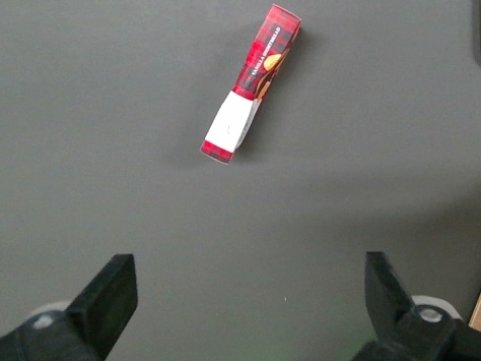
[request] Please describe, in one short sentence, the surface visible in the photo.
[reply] The surface is plain, smooth and grey.
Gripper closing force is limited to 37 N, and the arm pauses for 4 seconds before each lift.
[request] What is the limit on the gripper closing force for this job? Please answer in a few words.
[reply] 37 N
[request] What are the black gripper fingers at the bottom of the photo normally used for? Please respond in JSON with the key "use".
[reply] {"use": "grasping and holding objects"}
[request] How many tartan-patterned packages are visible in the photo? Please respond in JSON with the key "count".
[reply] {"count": 1}
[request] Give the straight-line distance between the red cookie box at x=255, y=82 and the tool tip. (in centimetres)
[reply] 34.8 cm
